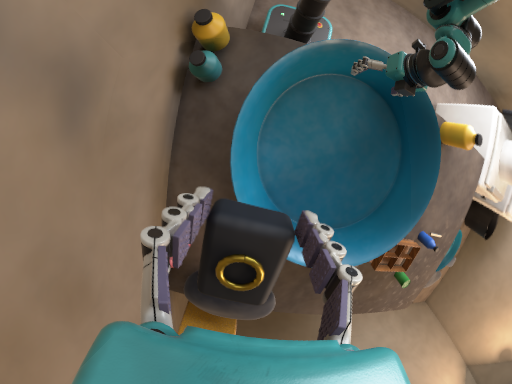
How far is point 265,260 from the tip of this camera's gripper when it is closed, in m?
0.037

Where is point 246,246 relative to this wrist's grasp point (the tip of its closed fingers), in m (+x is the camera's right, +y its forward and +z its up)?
(-0.007, 0.004, -0.021)

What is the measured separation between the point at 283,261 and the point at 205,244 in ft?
0.220

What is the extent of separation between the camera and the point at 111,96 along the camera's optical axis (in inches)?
10.65

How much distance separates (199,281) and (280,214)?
0.331 feet

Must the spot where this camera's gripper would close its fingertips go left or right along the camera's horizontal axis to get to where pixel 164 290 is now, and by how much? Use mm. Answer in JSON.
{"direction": "left", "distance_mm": 31}

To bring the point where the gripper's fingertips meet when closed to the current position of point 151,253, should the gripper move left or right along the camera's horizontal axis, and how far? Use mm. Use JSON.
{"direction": "left", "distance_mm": 46}

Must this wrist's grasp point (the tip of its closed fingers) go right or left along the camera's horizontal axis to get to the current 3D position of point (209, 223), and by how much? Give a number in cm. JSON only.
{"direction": "left", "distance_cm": 3.5}

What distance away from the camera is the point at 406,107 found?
517 millimetres

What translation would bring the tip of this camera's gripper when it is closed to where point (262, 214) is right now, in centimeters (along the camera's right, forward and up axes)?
(0.6, 1.8, 0.3)

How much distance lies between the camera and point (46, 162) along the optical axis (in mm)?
163

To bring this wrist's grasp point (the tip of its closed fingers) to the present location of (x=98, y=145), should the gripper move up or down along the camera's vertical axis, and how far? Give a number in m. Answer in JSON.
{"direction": "up", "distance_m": 0.108}

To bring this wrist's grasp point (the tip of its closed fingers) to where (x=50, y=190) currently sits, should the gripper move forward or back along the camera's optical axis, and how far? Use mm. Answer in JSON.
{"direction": "forward", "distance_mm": 31}

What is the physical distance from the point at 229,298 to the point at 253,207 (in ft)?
0.312

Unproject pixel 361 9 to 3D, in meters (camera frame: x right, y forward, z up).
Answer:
(0.957, 1.058, 1.655)

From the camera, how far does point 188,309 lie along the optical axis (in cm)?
98.8

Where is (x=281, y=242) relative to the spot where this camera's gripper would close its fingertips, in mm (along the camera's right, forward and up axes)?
(21, 3, -18)

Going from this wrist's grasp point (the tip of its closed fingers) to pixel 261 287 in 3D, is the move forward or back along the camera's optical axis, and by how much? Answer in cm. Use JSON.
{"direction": "forward", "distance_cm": 2.1}

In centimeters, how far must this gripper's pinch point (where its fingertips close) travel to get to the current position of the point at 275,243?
2.5

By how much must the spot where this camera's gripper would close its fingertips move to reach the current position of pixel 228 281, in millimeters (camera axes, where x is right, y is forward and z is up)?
(-24, 15, -58)
